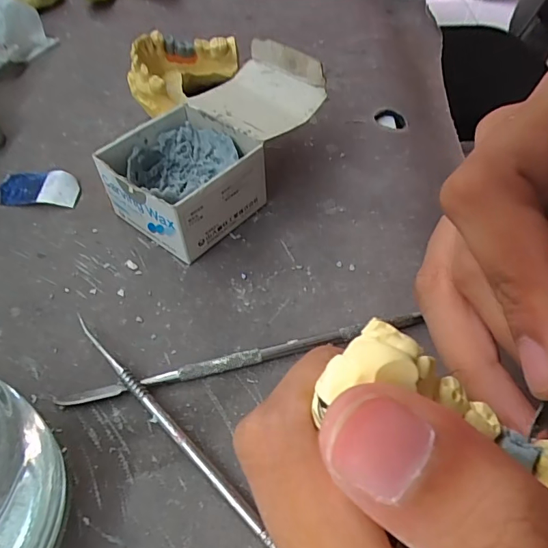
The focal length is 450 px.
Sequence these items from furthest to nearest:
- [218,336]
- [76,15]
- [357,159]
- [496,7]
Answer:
[496,7] > [76,15] > [357,159] > [218,336]

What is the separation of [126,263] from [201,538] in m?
0.117

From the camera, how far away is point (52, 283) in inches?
7.77

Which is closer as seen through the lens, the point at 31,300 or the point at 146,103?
the point at 31,300

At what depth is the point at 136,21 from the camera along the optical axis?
0.360m

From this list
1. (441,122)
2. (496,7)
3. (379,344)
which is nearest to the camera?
(379,344)

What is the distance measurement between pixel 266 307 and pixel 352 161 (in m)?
0.106

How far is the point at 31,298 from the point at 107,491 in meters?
0.091

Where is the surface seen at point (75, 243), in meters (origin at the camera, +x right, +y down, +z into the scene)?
(-0.093, -0.014, 0.212)

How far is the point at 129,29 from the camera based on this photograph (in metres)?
0.346

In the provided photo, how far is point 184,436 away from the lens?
148mm

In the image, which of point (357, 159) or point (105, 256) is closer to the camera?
point (105, 256)

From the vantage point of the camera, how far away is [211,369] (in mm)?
167

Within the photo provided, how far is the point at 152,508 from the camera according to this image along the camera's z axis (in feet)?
0.462

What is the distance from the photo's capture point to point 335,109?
0.275 metres

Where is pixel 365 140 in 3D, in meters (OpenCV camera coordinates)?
(0.052, -0.076, 0.257)

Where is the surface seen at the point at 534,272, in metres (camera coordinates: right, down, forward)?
(0.051, 0.000, 0.089)

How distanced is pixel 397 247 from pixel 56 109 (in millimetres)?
226

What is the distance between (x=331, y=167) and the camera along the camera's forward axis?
24.5 centimetres

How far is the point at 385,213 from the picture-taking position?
0.725 ft

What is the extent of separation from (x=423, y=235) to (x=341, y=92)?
12.7 centimetres

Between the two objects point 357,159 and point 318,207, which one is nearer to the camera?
point 318,207

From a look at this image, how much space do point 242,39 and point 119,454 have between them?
0.315m
